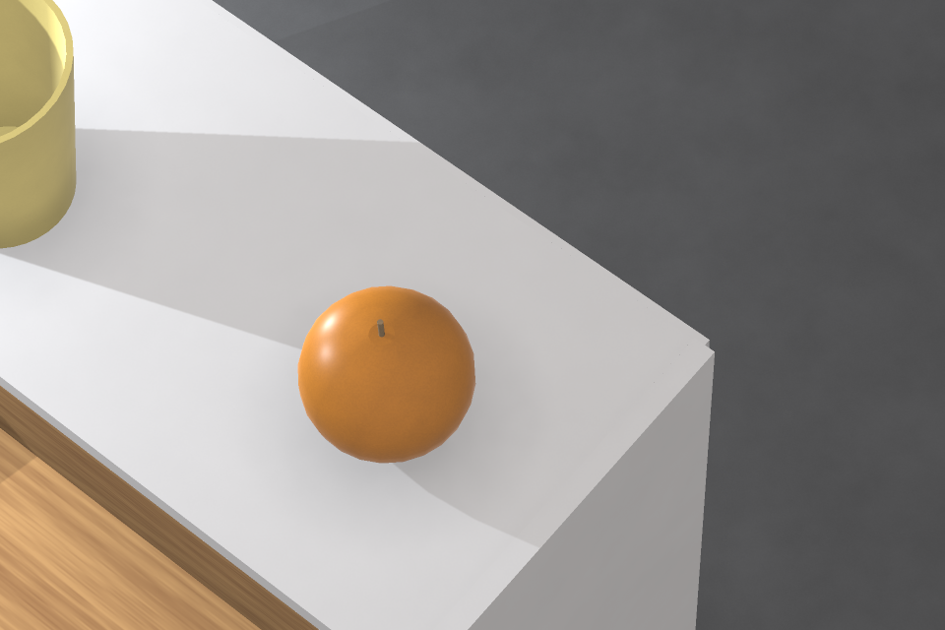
Input: Compared to the spot at pixel [623, 355], how much farther from the lens is the spot at pixel [667, 626]?
Output: 0.7 ft
Input: Let me know the depth of the spot at pixel [769, 68].
Output: 5.8 ft
Input: How much distance lies between the spot at pixel [667, 626] and the spot at pixel [610, 255], point to point?
Output: 0.9 ft
Input: What's the length of the vector from the spot at pixel [526, 585] to the spot at pixel [623, 355]?
Output: 0.4 ft
Input: Does the gap between the lens and the spot at pixel [610, 255] exceed 3 ft? Write 1 for yes and 0 for no.
Output: 1
